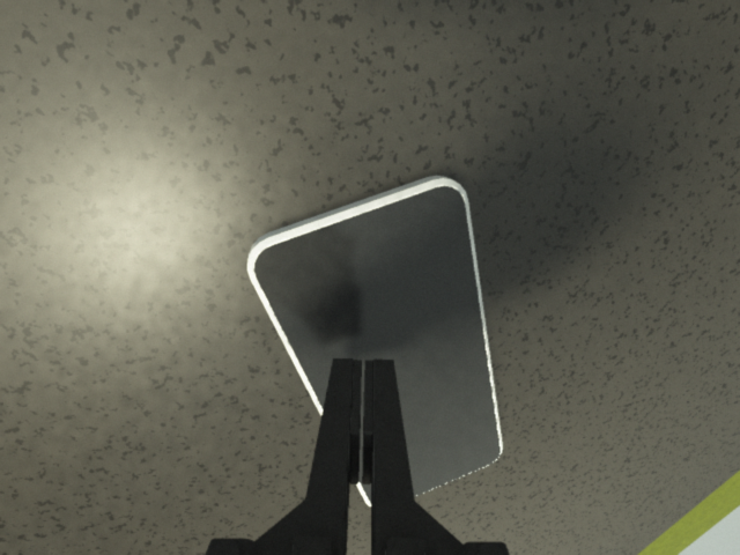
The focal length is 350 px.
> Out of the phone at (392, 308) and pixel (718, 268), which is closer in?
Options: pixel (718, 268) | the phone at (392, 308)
the phone at (392, 308)
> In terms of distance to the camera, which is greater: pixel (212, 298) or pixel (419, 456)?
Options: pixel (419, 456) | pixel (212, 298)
pixel (419, 456)
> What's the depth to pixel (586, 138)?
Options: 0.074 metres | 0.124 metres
0.124 metres
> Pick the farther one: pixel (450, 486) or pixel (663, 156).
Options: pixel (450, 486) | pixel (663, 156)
pixel (450, 486)
